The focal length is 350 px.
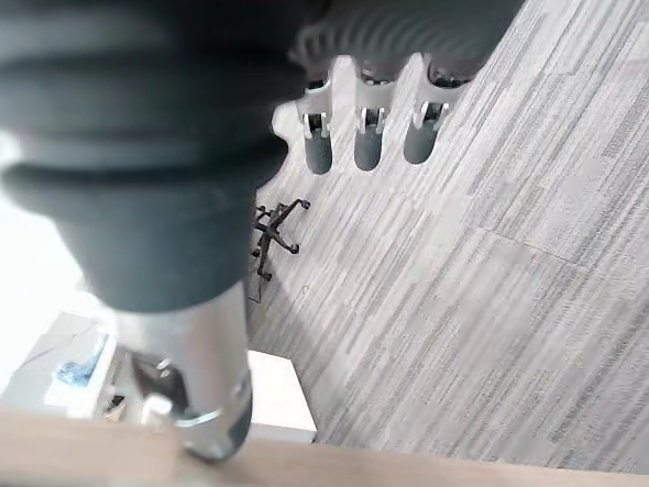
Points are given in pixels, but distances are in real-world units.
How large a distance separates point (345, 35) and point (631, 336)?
2.587 feet

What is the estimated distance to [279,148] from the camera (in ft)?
0.21

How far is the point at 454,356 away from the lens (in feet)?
2.81

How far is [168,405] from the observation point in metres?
0.07

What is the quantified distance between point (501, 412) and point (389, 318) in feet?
1.21

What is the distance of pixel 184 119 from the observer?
1.98 inches

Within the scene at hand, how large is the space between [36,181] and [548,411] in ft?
2.80

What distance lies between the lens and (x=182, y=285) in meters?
0.06

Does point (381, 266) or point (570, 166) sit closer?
point (570, 166)

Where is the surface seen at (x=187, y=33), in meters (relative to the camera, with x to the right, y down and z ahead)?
(-0.018, -0.028, 0.047)

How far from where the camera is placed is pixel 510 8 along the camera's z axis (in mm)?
76

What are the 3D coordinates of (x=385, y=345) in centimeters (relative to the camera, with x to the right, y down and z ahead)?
(17.8, 30.1, 101.5)

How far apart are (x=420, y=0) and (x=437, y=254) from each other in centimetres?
96.3

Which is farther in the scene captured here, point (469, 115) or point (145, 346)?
point (469, 115)

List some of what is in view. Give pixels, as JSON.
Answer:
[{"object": "grey carpet", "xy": [539, 313]}]

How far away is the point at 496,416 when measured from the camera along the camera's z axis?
2.437 feet

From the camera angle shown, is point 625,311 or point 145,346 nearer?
point 145,346

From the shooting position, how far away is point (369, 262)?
1168mm
